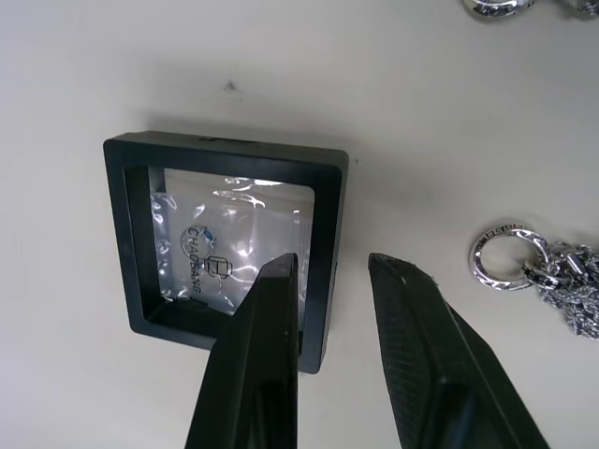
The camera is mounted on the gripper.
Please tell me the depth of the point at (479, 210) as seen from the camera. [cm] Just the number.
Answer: 11.5
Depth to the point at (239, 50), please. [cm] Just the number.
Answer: 11.4
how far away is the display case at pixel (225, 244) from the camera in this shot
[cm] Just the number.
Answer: 12.2
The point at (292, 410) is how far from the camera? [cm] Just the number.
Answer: 6.2
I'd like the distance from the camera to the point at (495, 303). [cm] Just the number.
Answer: 12.6
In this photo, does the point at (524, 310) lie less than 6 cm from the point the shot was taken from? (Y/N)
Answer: N
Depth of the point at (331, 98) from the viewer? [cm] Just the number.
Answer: 11.2
